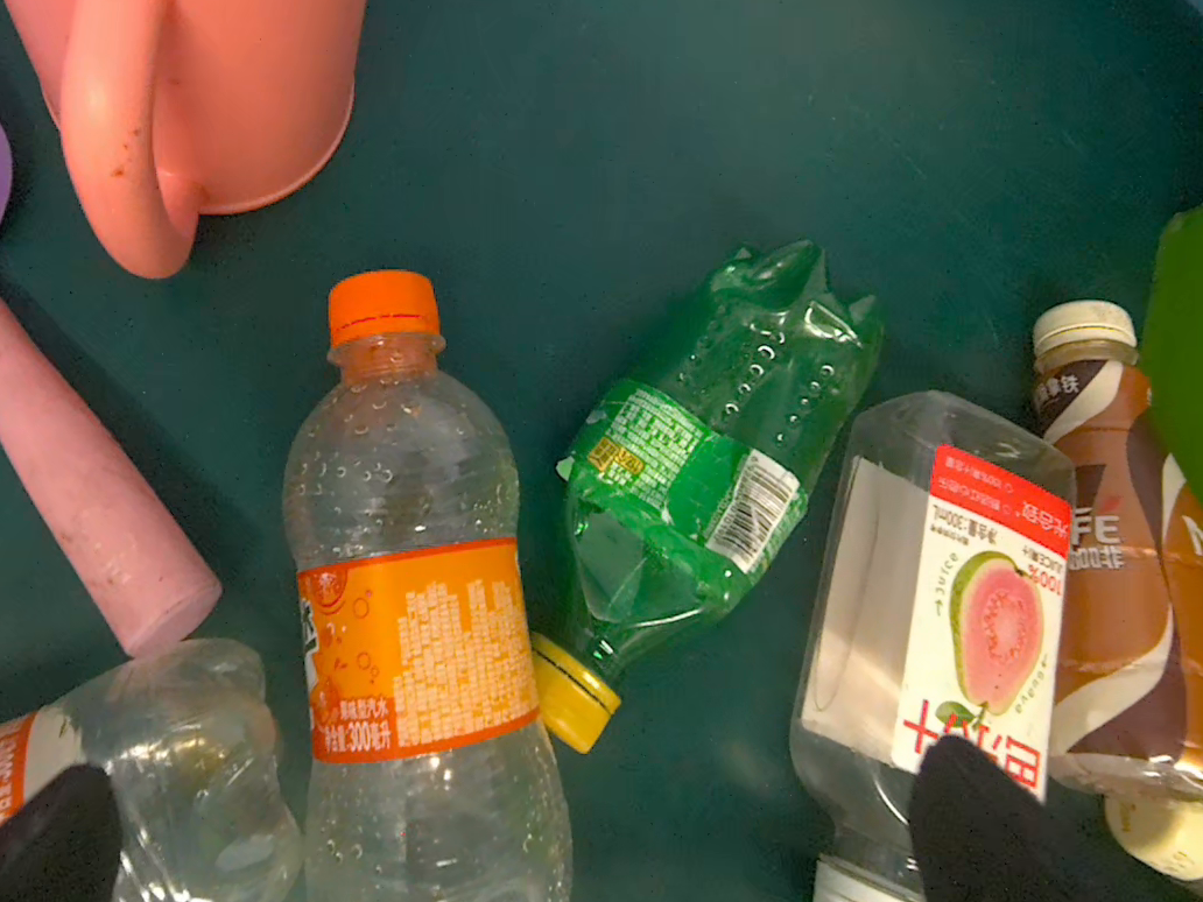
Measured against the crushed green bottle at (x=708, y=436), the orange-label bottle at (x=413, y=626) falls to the left in the image.
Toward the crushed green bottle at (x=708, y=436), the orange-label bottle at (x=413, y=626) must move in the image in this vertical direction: up.
